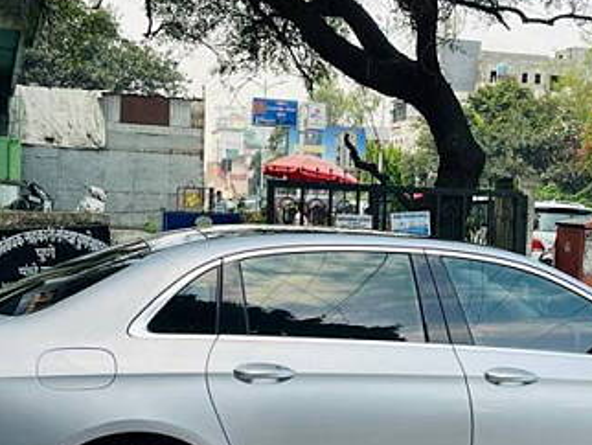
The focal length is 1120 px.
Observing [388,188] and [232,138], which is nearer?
[388,188]

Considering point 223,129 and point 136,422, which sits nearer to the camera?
point 136,422

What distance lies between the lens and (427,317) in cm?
476

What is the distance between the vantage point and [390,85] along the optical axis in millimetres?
13575

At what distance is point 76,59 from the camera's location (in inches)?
692

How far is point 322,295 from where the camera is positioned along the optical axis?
185 inches

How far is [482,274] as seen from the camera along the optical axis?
4935 millimetres

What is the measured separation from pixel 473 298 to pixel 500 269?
0.22 meters

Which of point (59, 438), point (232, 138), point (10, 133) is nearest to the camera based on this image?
point (59, 438)

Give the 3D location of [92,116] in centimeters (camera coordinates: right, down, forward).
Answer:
(-696, -362, 3936)

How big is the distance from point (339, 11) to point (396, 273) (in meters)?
9.22

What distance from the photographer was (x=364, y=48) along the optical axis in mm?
13749

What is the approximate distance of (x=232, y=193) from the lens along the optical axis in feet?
242

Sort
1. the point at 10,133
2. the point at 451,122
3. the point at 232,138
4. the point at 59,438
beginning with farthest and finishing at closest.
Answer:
the point at 232,138
the point at 10,133
the point at 451,122
the point at 59,438

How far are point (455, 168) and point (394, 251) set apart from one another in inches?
334

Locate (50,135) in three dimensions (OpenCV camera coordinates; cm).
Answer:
(-829, -294, 3883)

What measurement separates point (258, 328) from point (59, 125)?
35.4 metres

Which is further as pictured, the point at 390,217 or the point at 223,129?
the point at 223,129

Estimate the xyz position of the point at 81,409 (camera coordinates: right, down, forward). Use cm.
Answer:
(-80, 70, 423)

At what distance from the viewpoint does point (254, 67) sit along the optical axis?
675 inches

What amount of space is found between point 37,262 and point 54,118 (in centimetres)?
3062

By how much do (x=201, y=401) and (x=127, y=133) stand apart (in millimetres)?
37604

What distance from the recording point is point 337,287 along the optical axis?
4747 millimetres
